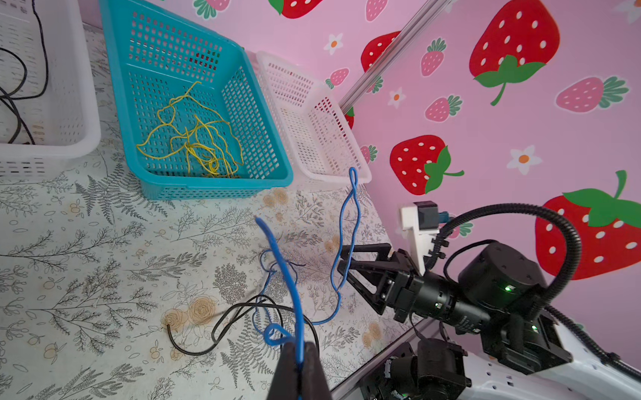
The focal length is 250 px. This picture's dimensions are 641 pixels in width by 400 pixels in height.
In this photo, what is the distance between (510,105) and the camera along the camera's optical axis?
0.66 m

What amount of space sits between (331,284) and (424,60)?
2.237 ft

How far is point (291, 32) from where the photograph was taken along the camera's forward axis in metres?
0.68

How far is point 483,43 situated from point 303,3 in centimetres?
47.0

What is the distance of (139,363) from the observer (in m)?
0.28

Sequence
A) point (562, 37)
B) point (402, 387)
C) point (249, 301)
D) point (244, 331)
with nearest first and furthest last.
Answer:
point (244, 331) < point (249, 301) < point (402, 387) < point (562, 37)

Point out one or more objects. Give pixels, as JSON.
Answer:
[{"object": "blue cable", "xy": [285, 263]}]

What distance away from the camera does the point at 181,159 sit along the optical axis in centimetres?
44.4

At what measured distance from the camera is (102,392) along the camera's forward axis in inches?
9.74

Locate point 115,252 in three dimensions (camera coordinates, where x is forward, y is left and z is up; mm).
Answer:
(315, 277, -66)

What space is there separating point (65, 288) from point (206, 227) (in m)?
0.19

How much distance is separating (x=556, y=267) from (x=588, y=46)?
0.44 m

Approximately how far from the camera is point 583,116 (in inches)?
22.94

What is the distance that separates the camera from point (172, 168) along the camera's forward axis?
426 mm

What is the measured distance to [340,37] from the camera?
2.477 ft

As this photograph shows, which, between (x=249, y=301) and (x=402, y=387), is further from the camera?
(x=402, y=387)

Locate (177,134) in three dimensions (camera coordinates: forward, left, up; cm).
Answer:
(46.4, 27.5, 11.6)

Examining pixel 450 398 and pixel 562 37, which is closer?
pixel 450 398
